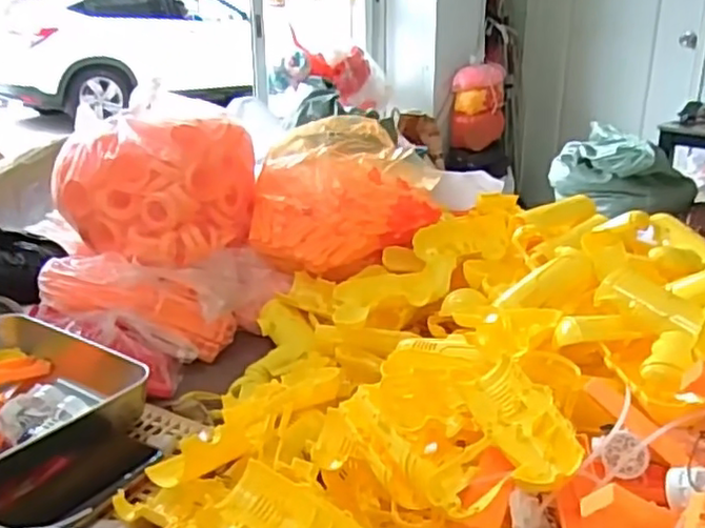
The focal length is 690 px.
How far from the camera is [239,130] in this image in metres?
1.099

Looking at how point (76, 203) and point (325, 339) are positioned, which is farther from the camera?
point (76, 203)

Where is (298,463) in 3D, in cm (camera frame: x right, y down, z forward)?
(-4.6, 16.9, 58.2)

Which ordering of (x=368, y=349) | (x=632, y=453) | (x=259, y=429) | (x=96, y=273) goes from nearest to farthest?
(x=632, y=453) → (x=259, y=429) → (x=368, y=349) → (x=96, y=273)

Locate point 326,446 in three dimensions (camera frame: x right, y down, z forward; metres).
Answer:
(-0.024, 0.168, 0.632)

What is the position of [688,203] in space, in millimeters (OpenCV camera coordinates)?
(1099, -198, 2250)

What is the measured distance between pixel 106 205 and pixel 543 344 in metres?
0.643

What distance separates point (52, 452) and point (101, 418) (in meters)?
0.062

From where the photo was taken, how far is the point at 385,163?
102.2cm

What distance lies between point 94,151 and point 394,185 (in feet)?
1.436

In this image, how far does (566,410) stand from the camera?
629 millimetres

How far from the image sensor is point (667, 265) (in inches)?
30.87

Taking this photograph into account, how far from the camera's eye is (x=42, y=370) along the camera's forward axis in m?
0.833

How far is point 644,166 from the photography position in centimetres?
215.1

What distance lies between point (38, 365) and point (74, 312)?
3.27 inches

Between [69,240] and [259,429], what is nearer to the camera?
[259,429]

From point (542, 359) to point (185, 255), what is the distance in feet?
1.829

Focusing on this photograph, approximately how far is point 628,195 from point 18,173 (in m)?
1.869

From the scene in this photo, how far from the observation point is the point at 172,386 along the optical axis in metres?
0.887

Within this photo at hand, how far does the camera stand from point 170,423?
0.753 metres

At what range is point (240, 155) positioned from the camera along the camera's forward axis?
1080 millimetres

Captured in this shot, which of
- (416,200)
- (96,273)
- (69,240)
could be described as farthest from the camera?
(69,240)
